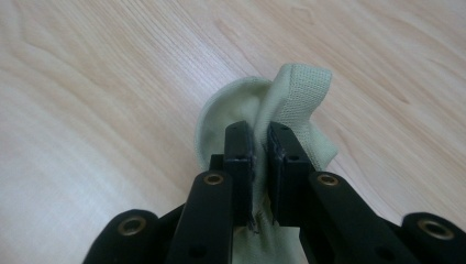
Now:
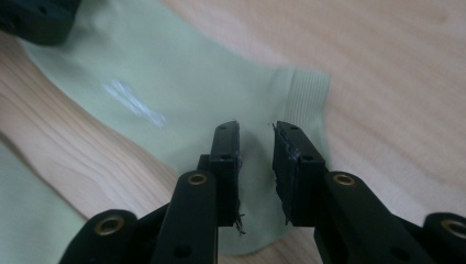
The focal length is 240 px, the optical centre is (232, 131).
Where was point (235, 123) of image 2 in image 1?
moved
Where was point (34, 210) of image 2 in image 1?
out of view
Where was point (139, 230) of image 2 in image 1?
on the gripper
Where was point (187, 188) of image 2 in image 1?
on the gripper
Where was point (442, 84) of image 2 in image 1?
out of view
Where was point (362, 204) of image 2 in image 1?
on the gripper
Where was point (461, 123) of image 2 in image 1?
out of view
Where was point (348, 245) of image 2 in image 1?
on the gripper
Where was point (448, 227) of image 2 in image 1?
on the gripper
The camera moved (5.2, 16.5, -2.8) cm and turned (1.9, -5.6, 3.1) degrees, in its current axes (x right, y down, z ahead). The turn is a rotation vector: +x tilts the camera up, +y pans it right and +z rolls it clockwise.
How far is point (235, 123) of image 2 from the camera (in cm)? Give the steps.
In image 1: it moved, so can't triangulate
Depth: about 9.9 cm
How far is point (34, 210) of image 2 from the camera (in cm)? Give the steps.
In image 1: out of view, so can't triangulate
Depth: about 11.3 cm
